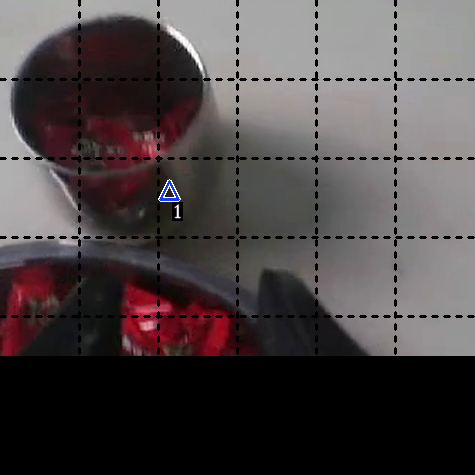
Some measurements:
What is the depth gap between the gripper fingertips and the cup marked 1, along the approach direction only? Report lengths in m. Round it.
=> 0.12m
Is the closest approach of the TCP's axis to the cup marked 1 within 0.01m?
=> No
